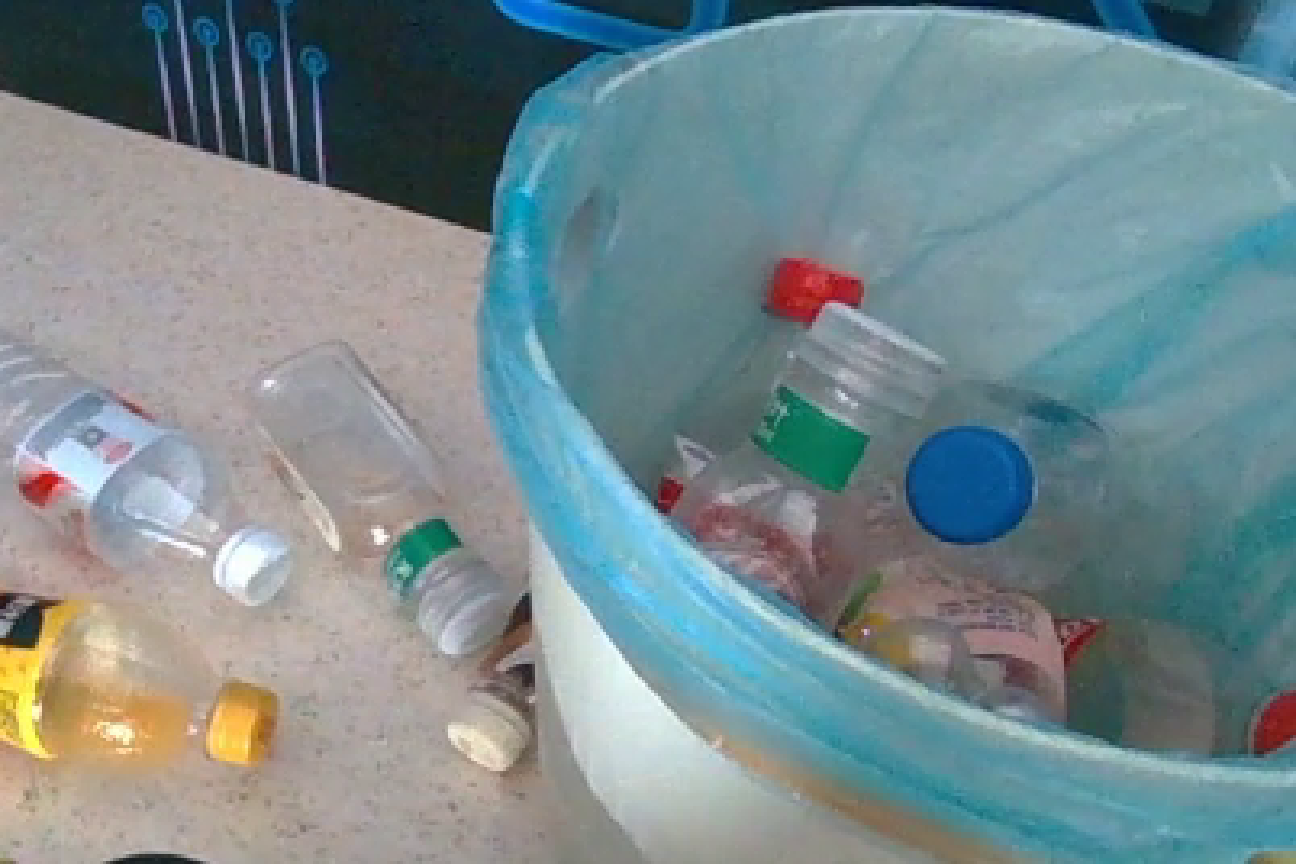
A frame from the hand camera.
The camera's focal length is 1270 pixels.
1. Which is longer in reality, the blue cap at pixel (968,472) or the white-capped bottle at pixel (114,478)?
1: the white-capped bottle
2: the blue cap
1
2. Please state how far the blue cap at pixel (968,472) has to travel left/right, up/down and forward/back, in directions relative to the camera, to get to the small white cap at pixel (253,565).
1: right 24.3 cm, up 4.3 cm, forward 21.4 cm
2: right 24.3 cm, down 4.3 cm, forward 21.4 cm
3: left 24.3 cm, up 4.3 cm, forward 21.4 cm
4: left 24.3 cm, down 4.3 cm, forward 21.4 cm
4
3. Along the camera's axes, how far is it from the white-capped bottle at pixel (114,478) to the blue cap at pixel (968,472) in each of left/right, up/down and forward/back?
1: left 30.4 cm, up 0.6 cm, back 21.7 cm
2: right 30.4 cm, up 0.6 cm, back 21.7 cm
2
